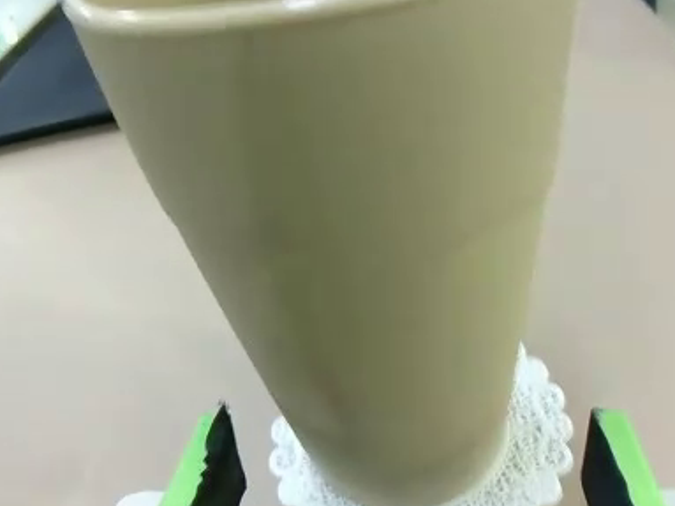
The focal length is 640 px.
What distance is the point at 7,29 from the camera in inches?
33.32

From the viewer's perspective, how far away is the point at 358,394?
12.3 cm

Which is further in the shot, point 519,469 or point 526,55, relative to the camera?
point 519,469

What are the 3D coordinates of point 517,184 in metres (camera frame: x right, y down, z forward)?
(0.028, -0.011, 0.095)

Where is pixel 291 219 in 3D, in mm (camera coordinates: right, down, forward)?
(-6, -5, 88)

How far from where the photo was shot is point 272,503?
0.624ft

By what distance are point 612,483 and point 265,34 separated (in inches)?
3.88

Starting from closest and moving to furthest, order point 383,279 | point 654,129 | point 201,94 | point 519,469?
1. point 201,94
2. point 383,279
3. point 519,469
4. point 654,129

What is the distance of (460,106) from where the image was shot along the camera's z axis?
0.256ft

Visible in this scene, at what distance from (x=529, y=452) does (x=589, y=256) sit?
0.09m

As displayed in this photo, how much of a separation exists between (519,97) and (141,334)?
0.21m

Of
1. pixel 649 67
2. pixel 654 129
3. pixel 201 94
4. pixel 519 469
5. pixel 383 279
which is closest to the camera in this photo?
pixel 201 94

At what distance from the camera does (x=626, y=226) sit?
25.0 cm

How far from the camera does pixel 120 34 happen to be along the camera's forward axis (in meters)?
0.07

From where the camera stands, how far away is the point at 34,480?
20.9 cm

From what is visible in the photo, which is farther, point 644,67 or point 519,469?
point 644,67

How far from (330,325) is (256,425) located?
12.0 cm

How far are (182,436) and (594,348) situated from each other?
148 millimetres

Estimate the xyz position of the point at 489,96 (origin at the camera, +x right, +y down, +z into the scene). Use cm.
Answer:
(1.9, -2.0, 7.9)

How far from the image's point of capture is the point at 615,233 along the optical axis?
248 millimetres

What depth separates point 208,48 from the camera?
7.0 centimetres

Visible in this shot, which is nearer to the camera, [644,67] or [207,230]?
[207,230]

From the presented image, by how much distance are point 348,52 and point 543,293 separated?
0.18m
